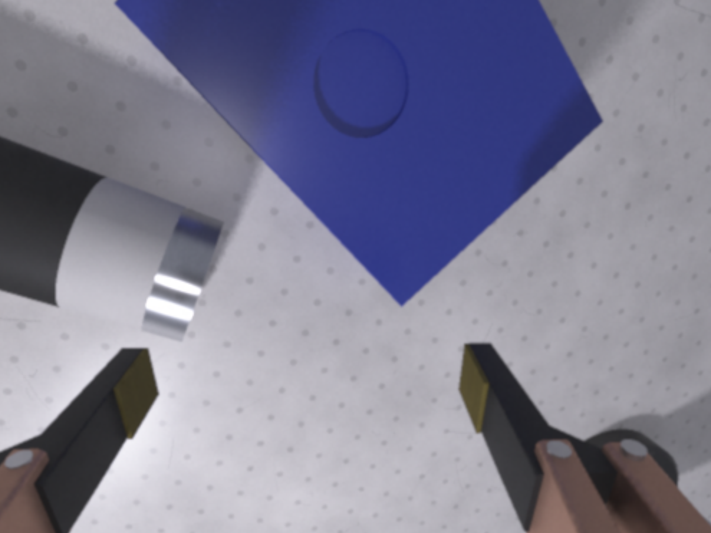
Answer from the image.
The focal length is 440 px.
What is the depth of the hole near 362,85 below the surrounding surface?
0.003m.

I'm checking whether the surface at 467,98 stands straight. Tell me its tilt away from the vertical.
90°.

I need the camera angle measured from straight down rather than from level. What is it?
20°.

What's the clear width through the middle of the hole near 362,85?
0.032m.

